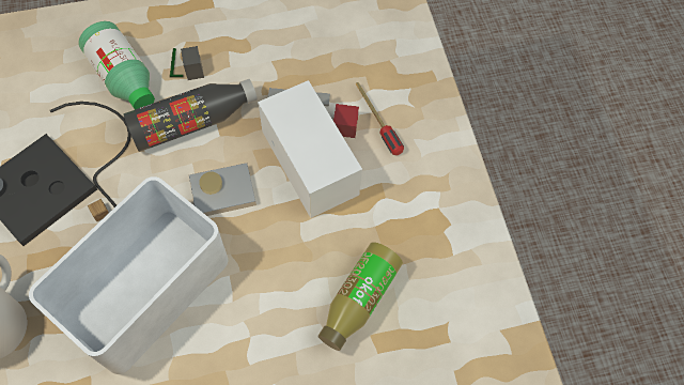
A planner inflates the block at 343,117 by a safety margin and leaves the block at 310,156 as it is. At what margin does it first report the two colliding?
About 10 mm.

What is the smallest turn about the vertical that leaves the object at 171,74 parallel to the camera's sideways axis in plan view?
About 90°.

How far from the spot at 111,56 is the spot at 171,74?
About 84 mm.

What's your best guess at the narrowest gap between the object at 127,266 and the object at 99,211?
About 46 mm.

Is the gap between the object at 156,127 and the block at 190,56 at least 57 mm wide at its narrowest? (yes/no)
No.

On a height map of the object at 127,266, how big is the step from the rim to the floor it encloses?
About 90 mm.

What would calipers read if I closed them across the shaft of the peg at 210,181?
About 28 mm.

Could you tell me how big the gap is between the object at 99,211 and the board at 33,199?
About 18 mm.

